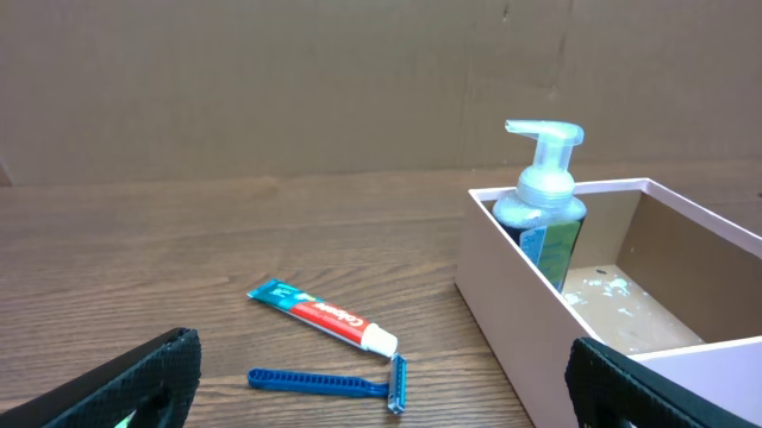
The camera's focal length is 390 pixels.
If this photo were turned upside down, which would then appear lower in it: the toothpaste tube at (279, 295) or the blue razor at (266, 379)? the toothpaste tube
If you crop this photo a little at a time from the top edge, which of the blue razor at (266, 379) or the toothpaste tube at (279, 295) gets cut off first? the toothpaste tube
